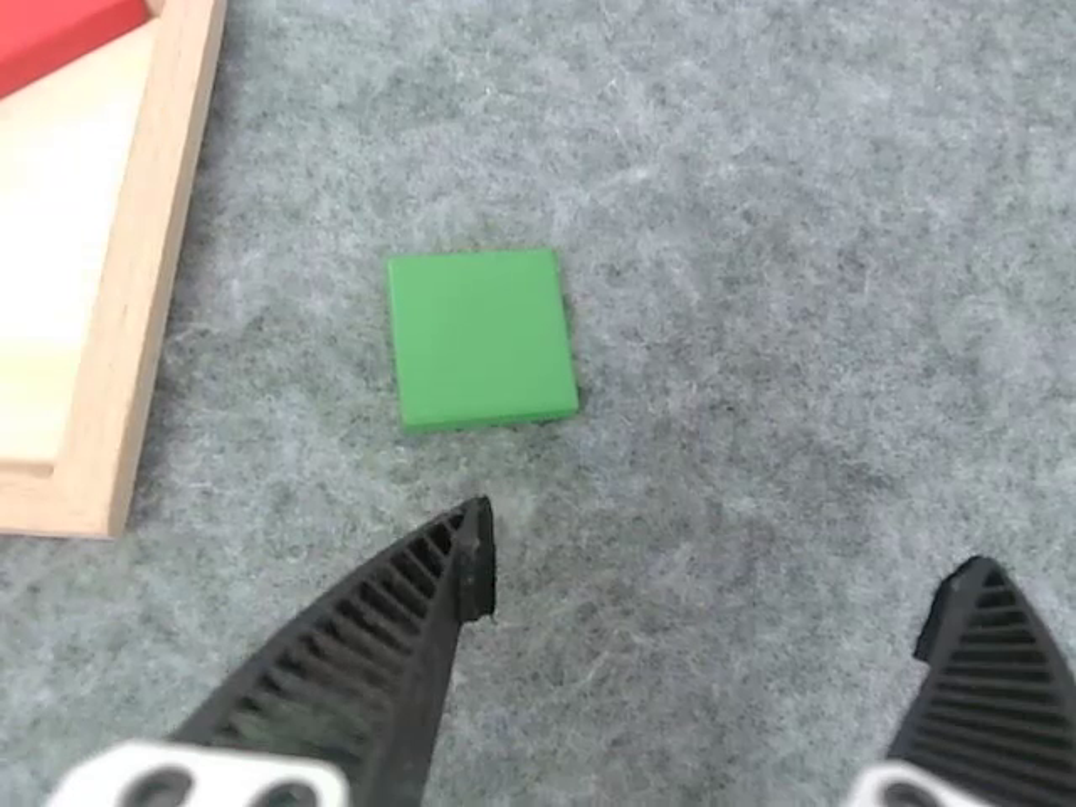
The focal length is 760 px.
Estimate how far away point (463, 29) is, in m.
0.18
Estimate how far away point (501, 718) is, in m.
0.15
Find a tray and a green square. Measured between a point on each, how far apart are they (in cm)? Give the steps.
Tray: at (142, 286), depth ≈ 14.6 cm
Green square: at (481, 337), depth ≈ 15.6 cm
Difference across the image ≈ 6.4 cm
Depth difference = 15.6 − 14.6 = 1.0 cm
Straight-line distance = √(difference across the image² + depth difference²) = √(6.4² + 1.0²) = 6.5 cm
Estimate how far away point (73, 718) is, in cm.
13.4
